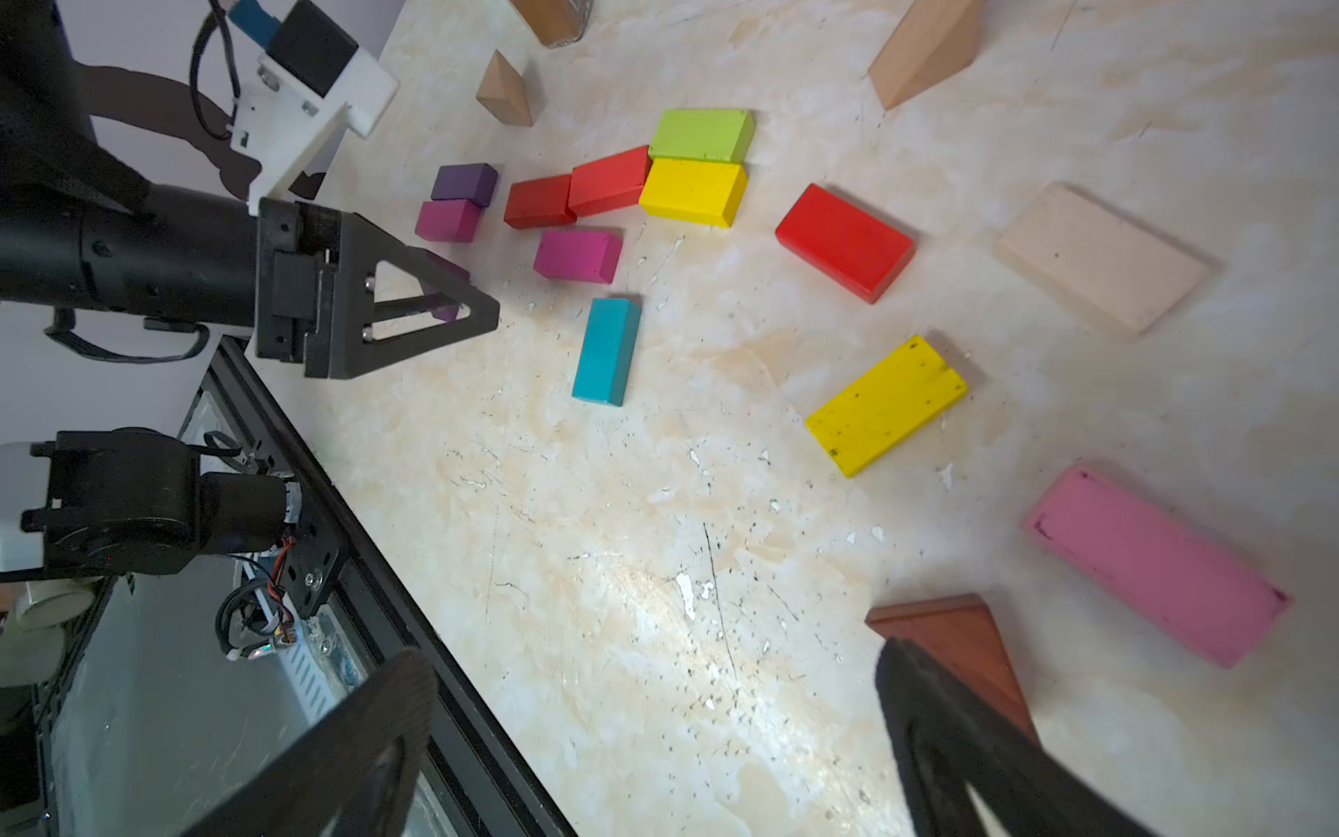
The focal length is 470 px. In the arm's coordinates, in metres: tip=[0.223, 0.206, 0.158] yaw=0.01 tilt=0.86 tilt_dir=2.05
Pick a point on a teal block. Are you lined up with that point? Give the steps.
Teal block: pixel (616, 315)
Spot straight below the gripper: (803, 602)
Offset right in the image ~ -0.096 m
Offset up in the image ~ 0.151 m
Image right, in the arm's axes = (cos(yaw), sin(yaw)) = (cos(0.01), sin(0.01)) = (1.000, 0.010)
Image up, in the arm's axes = (-sin(yaw), cos(yaw)) = (-0.010, 1.000)
Move = offset right * image right + offset up * image up = -0.096 * (1.000, 0.010) + 0.151 * (-0.010, 1.000) = (-0.098, 0.150) m
Target = tip + move = (0.223, 0.206) + (-0.098, 0.150) = (0.125, 0.356) m
Distance to move = sqrt((-0.098)**2 + 0.150**2) = 0.179 m
Lined up (within 0.02 m)? 0.179 >= 0.02, so no
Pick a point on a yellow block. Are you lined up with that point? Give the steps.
Yellow block: pixel (909, 388)
Spot straight below the gripper: (803, 602)
Offset right in the image ~ 0.055 m
Offset up in the image ~ 0.085 m
Image right, in the arm's axes = (cos(yaw), sin(yaw)) = (cos(0.01), sin(0.01)) = (1.000, 0.010)
Image up, in the arm's axes = (-sin(yaw), cos(yaw)) = (-0.010, 1.000)
Move = offset right * image right + offset up * image up = 0.055 * (1.000, 0.010) + 0.085 * (-0.010, 1.000) = (0.054, 0.086) m
Target = tip + move = (0.223, 0.206) + (0.054, 0.086) = (0.277, 0.292) m
Distance to move = sqrt(0.054**2 + 0.086**2) = 0.102 m
Lined up (within 0.02 m)? 0.102 >= 0.02, so no
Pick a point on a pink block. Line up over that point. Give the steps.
Pink block: pixel (1160, 565)
Spot straight below the gripper: (803, 602)
Offset right in the image ~ 0.121 m
Offset up in the image ~ 0.018 m
Image right, in the arm's axes = (cos(yaw), sin(yaw)) = (cos(0.01), sin(0.01)) = (1.000, 0.010)
Image up, in the arm's axes = (-sin(yaw), cos(yaw)) = (-0.010, 1.000)
Move = offset right * image right + offset up * image up = 0.121 * (1.000, 0.010) + 0.018 * (-0.010, 1.000) = (0.121, 0.019) m
Target = tip + move = (0.223, 0.206) + (0.121, 0.019) = (0.344, 0.225) m
Distance to move = sqrt(0.121**2 + 0.019**2) = 0.122 m
Lined up to begin with (within 0.02 m)? 0.122 >= 0.02, so no
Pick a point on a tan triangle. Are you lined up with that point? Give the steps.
Tan triangle: pixel (927, 50)
Spot straight below the gripper: (803, 602)
Offset right in the image ~ 0.083 m
Offset up in the image ~ 0.235 m
Image right, in the arm's axes = (cos(yaw), sin(yaw)) = (cos(0.01), sin(0.01)) = (1.000, 0.010)
Image up, in the arm's axes = (-sin(yaw), cos(yaw)) = (-0.010, 1.000)
Move = offset right * image right + offset up * image up = 0.083 * (1.000, 0.010) + 0.235 * (-0.010, 1.000) = (0.081, 0.236) m
Target = tip + move = (0.223, 0.206) + (0.081, 0.236) = (0.304, 0.442) m
Distance to move = sqrt(0.081**2 + 0.236**2) = 0.250 m
Lined up (within 0.02 m)? 0.250 >= 0.02, so no
